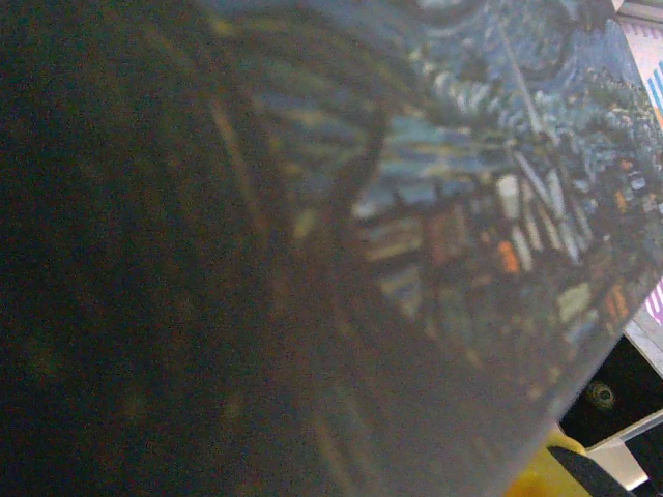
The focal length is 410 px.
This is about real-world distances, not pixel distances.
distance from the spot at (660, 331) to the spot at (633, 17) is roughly 0.650m
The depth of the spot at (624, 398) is 0.130m.
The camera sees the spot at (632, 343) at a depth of 0.128m.
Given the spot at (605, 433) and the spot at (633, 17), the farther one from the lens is the spot at (633, 17).
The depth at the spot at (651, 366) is 0.124m.
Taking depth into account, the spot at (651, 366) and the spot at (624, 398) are 0.014m apart.
